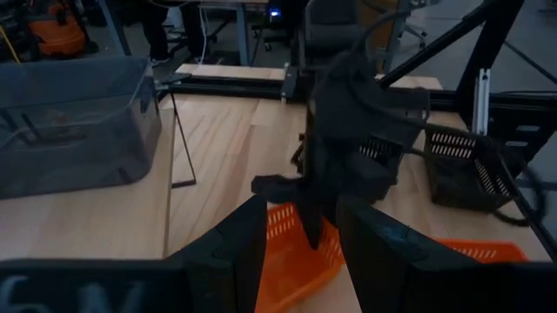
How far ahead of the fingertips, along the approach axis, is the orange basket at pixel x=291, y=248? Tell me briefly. Roughly 22.8 centimeters.
